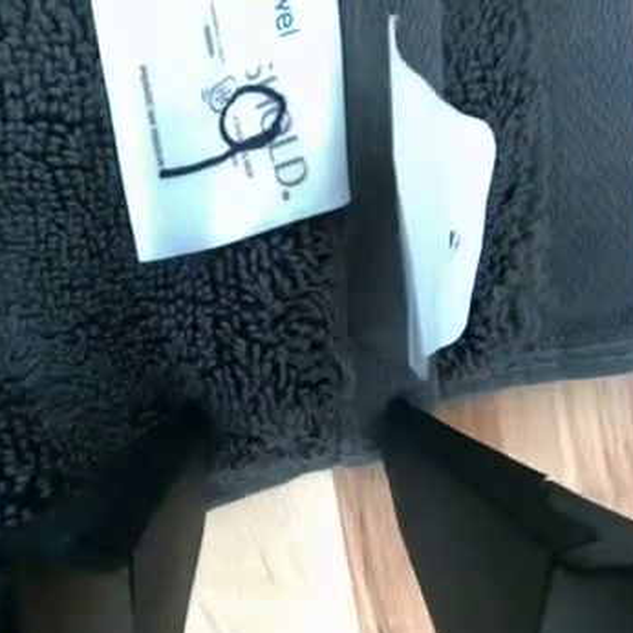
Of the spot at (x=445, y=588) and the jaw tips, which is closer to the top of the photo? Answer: the jaw tips
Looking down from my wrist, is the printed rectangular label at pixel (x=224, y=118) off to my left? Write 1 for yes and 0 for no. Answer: 1
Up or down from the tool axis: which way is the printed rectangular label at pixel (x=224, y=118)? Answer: up
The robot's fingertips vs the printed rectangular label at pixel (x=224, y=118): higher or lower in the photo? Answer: lower
